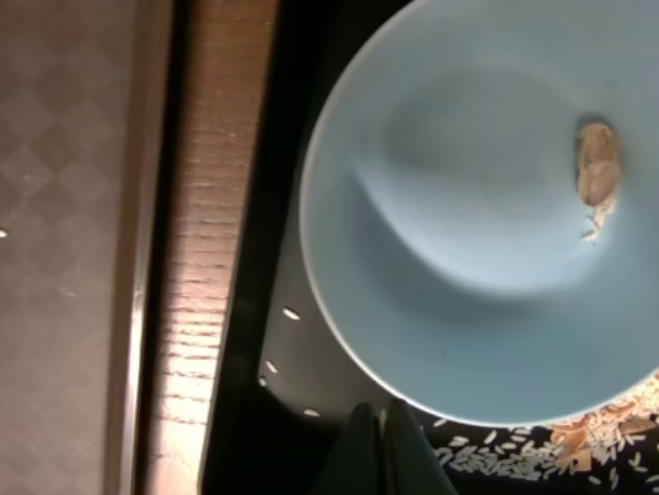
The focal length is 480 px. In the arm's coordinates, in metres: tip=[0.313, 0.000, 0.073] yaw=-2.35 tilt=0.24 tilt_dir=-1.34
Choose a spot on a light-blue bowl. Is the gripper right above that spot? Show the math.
Light-blue bowl: at (505, 320)
Where the gripper would land: (353, 365)
Gap right in the image ≈ 0.058 m
Gap up in the image ≈ -0.003 m
Image right, in the arm's axes = (cos(yaw), sin(yaw)) = (cos(-2.35), sin(-2.35)) = (-0.703, -0.711)
Image up, in the arm's axes = (-sin(yaw), cos(yaw)) = (0.711, -0.703)
Move = gap right × image right + gap up × image up = 0.058 × (-0.703, -0.711) + (-0.003) × (0.711, -0.703) = (-0.043, -0.039) m
Goal = tip + move = (0.313, 0.000) + (-0.043, -0.039) = (0.270, -0.039) m
Length of the move = √((-0.043)² + (-0.039)²) = 0.058 m
Lined up (within 0.02 m)? 0.058 ≥ 0.02, so no
